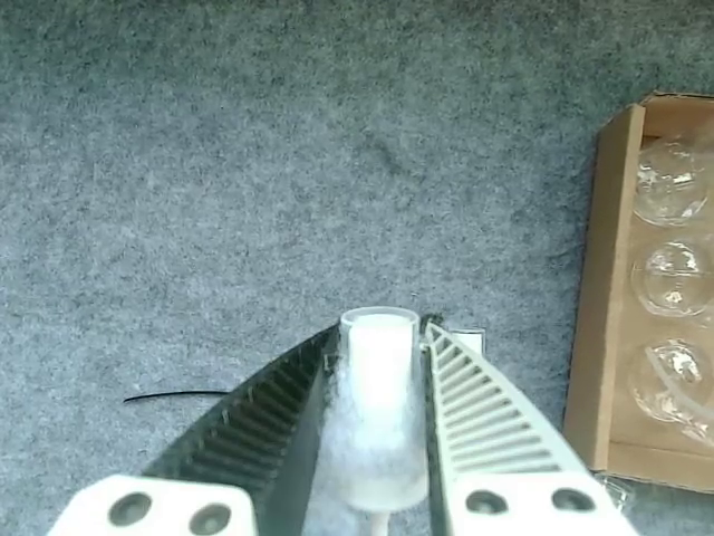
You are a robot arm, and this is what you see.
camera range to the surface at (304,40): 25.4 cm
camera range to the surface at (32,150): 26.9 cm
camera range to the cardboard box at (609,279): 20.7 cm
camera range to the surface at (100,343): 26.8 cm
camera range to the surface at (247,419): 9.9 cm
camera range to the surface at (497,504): 7.6 cm
